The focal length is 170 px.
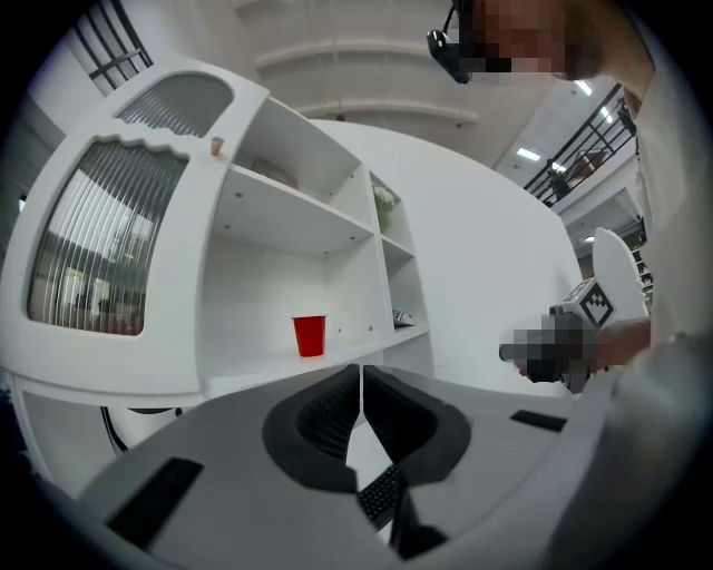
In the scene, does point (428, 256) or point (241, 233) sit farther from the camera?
point (428, 256)

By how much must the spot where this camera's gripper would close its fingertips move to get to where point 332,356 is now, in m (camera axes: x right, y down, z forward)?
(-0.052, 0.076, 0.168)

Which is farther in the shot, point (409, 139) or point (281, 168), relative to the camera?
point (409, 139)

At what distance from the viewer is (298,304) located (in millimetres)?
513

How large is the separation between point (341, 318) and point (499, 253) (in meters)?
1.104

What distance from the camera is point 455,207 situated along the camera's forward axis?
0.986 m

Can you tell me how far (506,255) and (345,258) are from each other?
3.629 feet

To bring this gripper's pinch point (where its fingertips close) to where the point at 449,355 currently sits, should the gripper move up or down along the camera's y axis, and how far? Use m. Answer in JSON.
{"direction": "down", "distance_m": 0.320}

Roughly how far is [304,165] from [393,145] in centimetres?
107.5

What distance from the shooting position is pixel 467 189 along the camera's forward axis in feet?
3.461

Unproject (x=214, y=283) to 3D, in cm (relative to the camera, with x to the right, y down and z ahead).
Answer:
(-35.8, 0.1, 34.6)

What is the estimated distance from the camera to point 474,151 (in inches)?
127.95

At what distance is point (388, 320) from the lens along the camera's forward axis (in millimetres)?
435

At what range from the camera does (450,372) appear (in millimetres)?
741

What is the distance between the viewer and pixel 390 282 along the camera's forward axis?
2.506ft

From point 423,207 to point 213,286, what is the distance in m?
1.097

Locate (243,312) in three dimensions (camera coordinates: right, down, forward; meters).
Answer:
(-0.299, 0.077, 0.386)

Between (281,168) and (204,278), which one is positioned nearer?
(204,278)

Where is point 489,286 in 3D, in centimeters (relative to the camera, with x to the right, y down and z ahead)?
(77.9, 2.2, 84.7)

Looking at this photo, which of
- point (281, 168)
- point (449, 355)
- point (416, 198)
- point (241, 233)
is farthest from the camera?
point (416, 198)

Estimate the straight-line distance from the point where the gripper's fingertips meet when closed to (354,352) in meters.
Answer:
0.222

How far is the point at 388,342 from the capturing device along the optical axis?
1.343 ft

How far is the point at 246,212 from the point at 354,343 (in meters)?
0.409

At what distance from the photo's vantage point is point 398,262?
741mm

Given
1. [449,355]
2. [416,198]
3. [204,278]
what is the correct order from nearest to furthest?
1. [204,278]
2. [449,355]
3. [416,198]

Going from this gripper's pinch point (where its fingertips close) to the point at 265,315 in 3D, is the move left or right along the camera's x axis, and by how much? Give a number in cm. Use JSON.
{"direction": "left", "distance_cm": 26.4}

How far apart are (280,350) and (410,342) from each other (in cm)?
51.4
